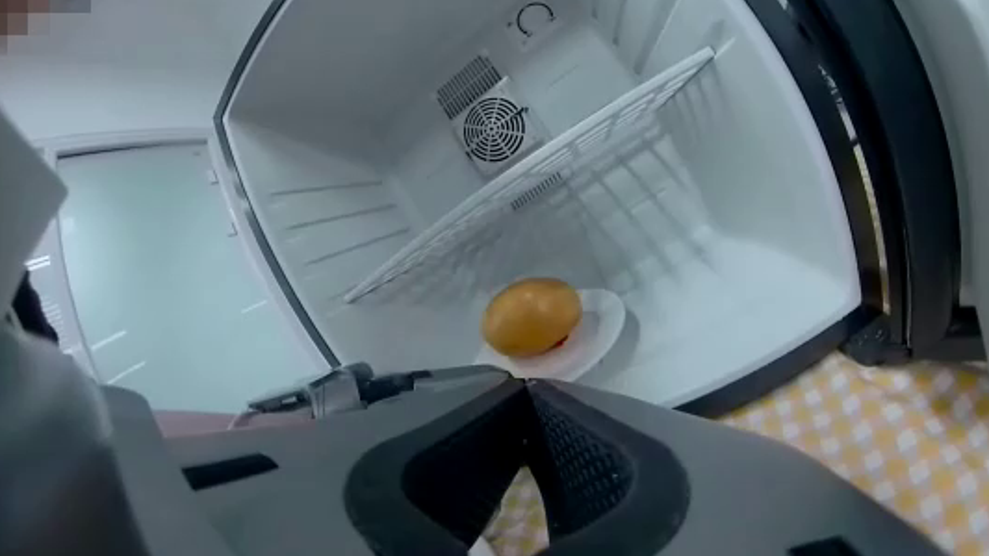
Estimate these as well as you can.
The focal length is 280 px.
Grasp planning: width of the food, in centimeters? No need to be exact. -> 6 centimetres
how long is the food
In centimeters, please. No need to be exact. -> 9 centimetres
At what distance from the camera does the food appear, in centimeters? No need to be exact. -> 22 centimetres
